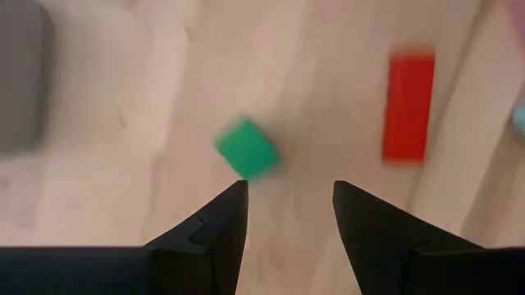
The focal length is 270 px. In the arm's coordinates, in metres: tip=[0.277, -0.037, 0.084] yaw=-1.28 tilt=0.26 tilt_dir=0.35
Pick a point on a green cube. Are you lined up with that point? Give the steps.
Green cube: pixel (247, 147)
Spot straight below the gripper: (280, 165)
Gap right in the picture ≈ -0.023 m
Gap up in the picture ≈ 0.015 m
Picture right, in the arm's axes = (cos(yaw), sin(yaw)) = (cos(-1.28), sin(-1.28)) = (0.287, -0.958)
Picture up, in the arm's axes = (-sin(yaw), cos(yaw)) = (0.958, 0.287)
Move = gap right × picture right + gap up × picture up = -0.023 × (0.287, -0.958) + 0.015 × (0.958, 0.287) = (0.008, 0.026) m
New position = tip + move = (0.277, -0.037) + (0.008, 0.026) = (0.285, -0.011) m
Length of the move = √(0.008² + 0.026²) = 0.027 m
Lined up (within 0.02 m)? 0.027 ≥ 0.02, so no
